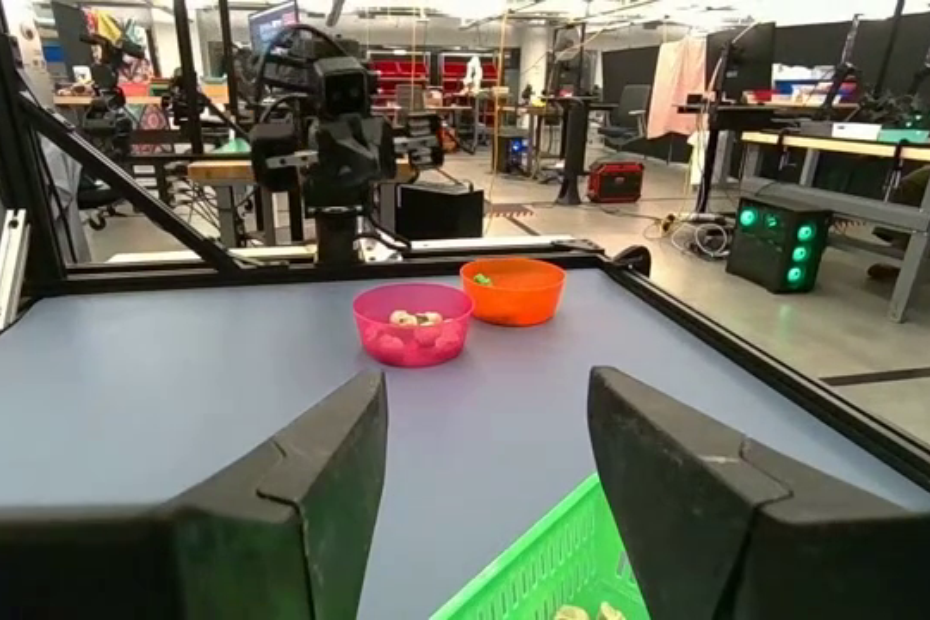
How far is the green tray at [564, 567] from the end of the gripper fingers?
19.1 centimetres
